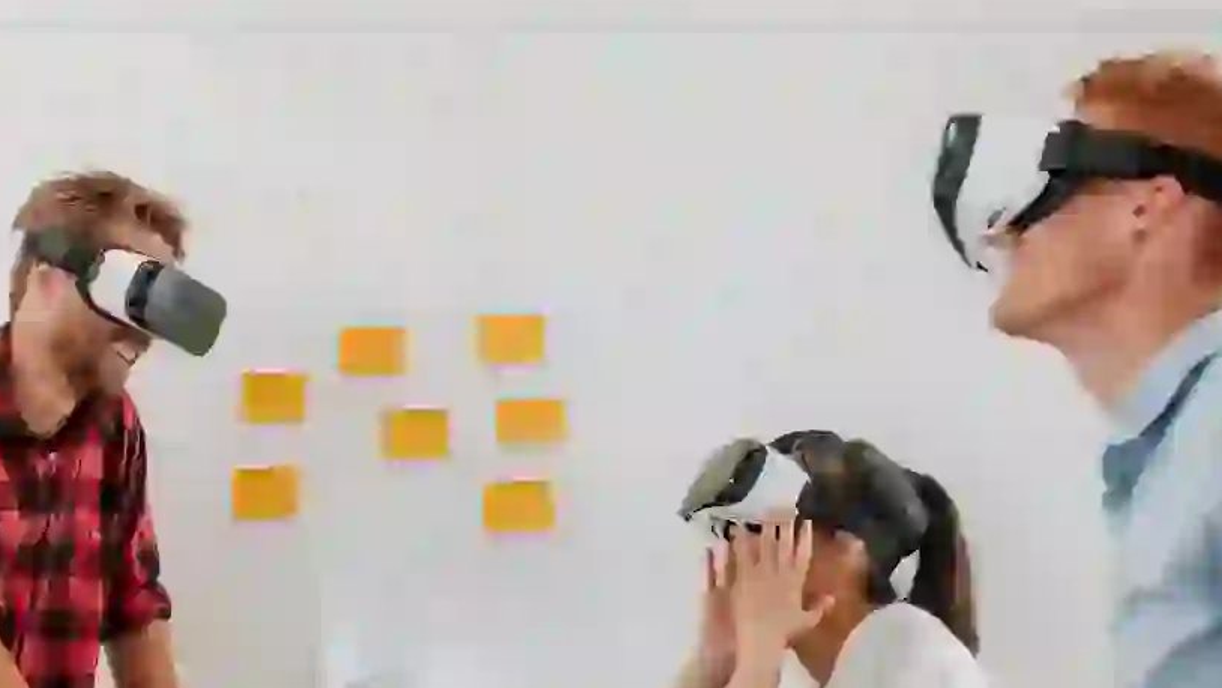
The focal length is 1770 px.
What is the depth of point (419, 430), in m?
2.541
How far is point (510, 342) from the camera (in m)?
2.533
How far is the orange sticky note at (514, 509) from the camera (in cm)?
251.4
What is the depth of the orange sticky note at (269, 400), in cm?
256.6
